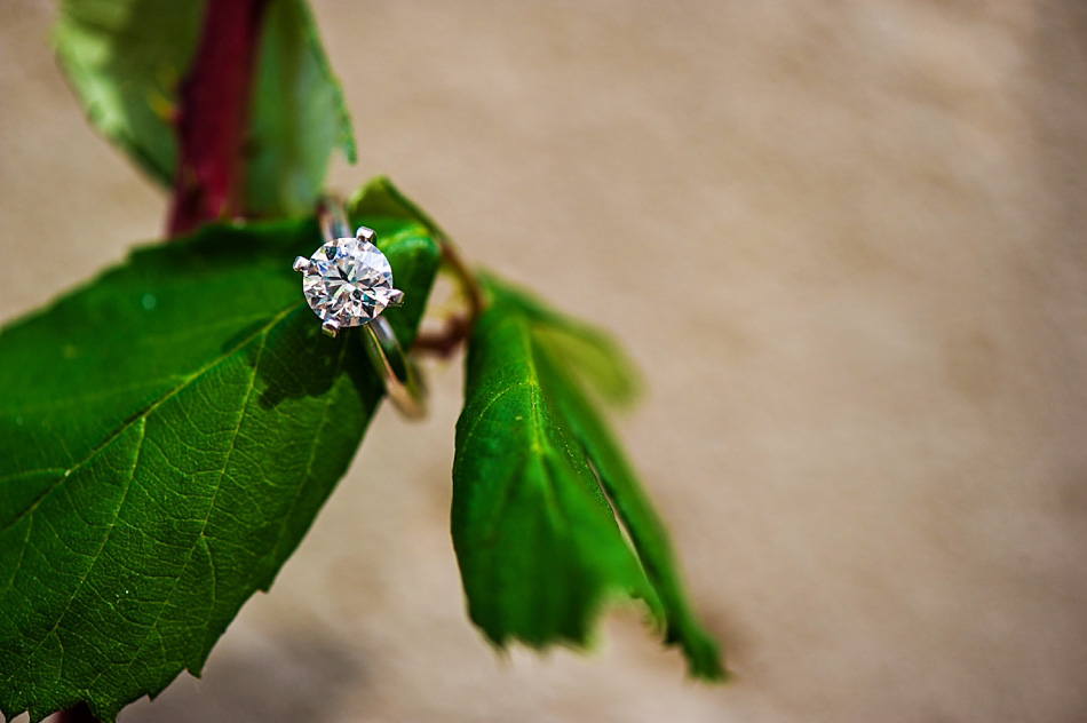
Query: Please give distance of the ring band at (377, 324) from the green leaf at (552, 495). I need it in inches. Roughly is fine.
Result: 1 inch
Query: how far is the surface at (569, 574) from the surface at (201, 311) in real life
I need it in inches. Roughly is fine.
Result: 2 inches
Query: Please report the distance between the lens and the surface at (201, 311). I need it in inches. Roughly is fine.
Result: 4 inches
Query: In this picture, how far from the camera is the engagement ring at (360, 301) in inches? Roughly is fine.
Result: 3 inches
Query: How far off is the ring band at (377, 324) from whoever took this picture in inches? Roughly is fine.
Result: 3 inches
